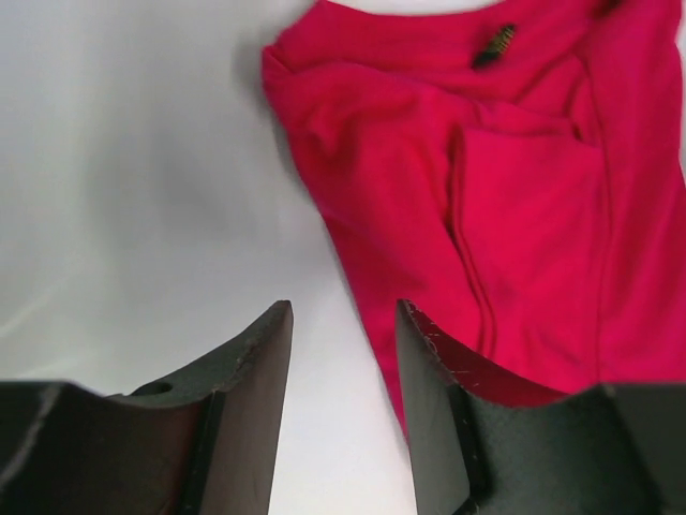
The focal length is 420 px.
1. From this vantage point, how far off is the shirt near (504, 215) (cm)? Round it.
roughly 19 cm
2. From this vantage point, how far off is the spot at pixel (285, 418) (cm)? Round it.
roughly 18 cm
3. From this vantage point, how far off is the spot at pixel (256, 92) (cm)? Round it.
roughly 16 cm
